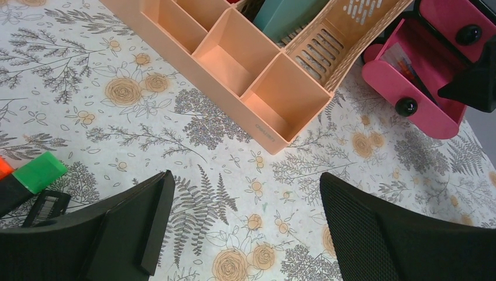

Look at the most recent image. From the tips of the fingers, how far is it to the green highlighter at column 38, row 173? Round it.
8 in

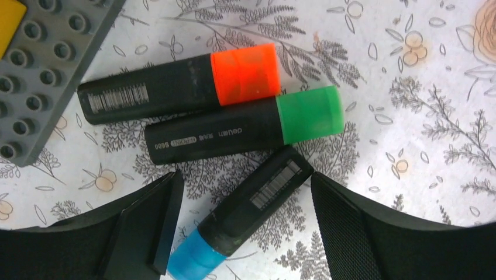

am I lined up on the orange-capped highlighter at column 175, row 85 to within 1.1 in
no

